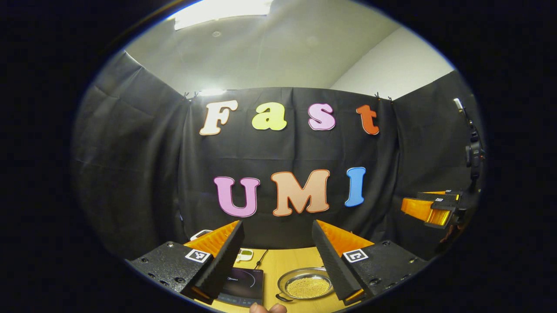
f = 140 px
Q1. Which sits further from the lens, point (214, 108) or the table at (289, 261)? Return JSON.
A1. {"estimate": "point (214, 108)"}

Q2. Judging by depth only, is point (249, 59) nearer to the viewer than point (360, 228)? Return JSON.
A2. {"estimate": false}

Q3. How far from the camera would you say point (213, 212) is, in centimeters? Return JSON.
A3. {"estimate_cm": 80.7}

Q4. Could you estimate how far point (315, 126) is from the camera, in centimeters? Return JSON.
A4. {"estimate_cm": 84.6}

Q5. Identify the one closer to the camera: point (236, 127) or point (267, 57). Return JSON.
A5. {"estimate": "point (236, 127)"}

